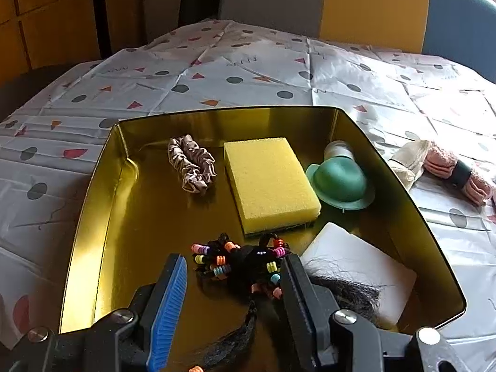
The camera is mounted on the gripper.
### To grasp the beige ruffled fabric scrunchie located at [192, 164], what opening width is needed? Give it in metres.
About 0.040 metres

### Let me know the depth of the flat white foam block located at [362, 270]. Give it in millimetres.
About 209 millimetres

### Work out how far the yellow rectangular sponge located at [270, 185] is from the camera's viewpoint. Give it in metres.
About 0.259 metres

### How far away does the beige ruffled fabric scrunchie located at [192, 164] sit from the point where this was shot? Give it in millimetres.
About 310 millimetres

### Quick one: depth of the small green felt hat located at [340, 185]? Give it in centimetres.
About 26.0 centimetres

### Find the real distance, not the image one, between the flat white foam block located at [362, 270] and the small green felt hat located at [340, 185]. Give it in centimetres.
About 8.5 centimetres

